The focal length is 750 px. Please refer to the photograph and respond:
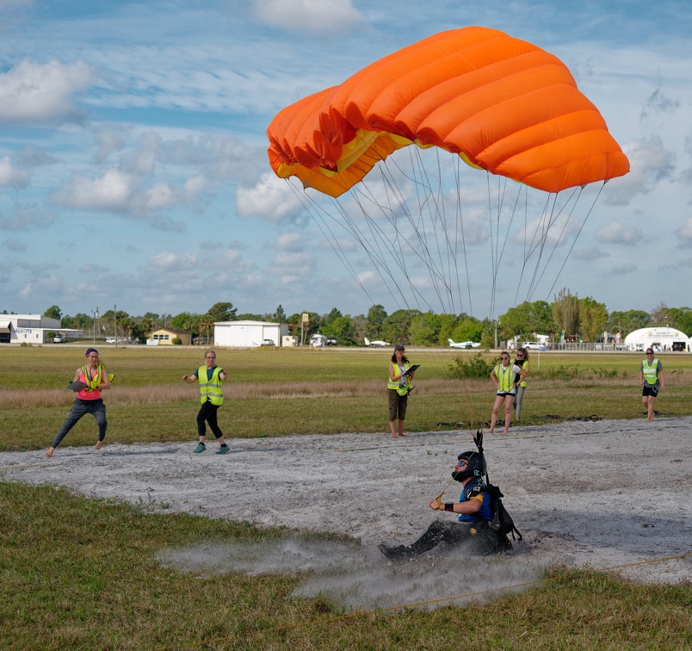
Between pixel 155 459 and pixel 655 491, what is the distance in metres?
7.86

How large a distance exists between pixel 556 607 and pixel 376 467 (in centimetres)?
649

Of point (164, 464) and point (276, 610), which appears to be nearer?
point (276, 610)

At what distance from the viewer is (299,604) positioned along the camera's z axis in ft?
18.7

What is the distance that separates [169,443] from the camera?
47.9ft

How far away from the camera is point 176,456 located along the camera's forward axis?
12977 millimetres

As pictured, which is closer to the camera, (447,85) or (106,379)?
(447,85)

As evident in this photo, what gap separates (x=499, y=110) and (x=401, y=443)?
26.7ft

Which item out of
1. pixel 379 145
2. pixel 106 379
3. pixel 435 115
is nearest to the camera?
pixel 435 115

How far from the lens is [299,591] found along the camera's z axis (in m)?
6.07

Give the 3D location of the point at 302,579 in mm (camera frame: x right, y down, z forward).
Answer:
(-369, 2154, 6371)

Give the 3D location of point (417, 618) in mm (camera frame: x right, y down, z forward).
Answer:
(526, 2145, 5488)

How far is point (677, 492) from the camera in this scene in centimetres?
1024

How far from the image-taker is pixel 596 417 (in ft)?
64.5

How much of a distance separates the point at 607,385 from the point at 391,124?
27.4 m

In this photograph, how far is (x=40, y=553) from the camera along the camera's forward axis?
6988mm

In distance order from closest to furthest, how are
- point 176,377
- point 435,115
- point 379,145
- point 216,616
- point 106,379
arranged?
point 216,616
point 435,115
point 379,145
point 106,379
point 176,377

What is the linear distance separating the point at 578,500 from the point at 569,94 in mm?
5052

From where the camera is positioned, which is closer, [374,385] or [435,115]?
[435,115]

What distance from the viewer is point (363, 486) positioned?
34.3 ft

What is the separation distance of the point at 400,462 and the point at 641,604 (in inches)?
272

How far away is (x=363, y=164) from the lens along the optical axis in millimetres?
11734

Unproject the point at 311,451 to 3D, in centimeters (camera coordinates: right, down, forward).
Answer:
(-64, 231, 1373)
